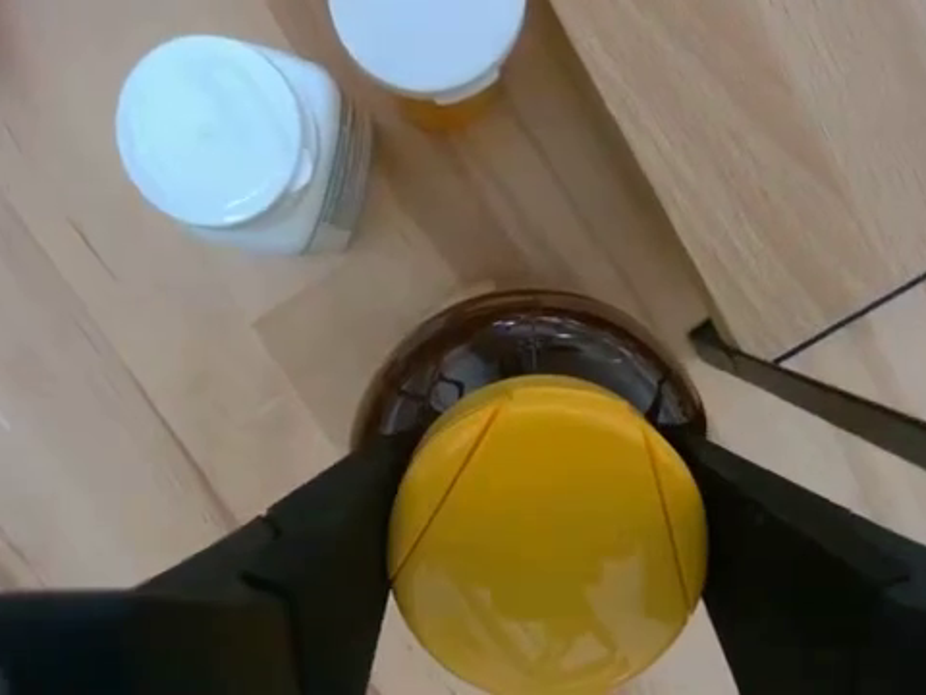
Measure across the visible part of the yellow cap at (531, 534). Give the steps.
Actual size ≈ 4.3 cm
Edges: (390, 534), (705, 534)
Size in pixels = 705 - 390 = 315 px
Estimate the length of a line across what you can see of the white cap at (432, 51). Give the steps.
Actual size ≈ 3.7 cm
Edges: (348, 51), (510, 51)
Size in pixels = 510 - 348 = 162 px
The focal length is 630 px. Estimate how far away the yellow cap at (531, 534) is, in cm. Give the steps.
Distance = focal length · actual size / size in pixels = 630 · 4.3 / 315 = 8.6 cm
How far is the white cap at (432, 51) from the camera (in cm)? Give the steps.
Distance = focal length · actual size / size in pixels = 630 · 3.7 / 162 = 14.4 cm
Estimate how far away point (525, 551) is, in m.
0.08
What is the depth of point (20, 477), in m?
0.23
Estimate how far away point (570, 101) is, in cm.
20.5
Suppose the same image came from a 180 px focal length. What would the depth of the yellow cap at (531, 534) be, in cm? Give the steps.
Distance = focal length · actual size / size in pixels = 180 · 4.3 / 315 = 2.5 cm
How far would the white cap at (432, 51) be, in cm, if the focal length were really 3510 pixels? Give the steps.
Distance = focal length · actual size / size in pixels = 3510 · 3.7 / 162 = 80.2 cm
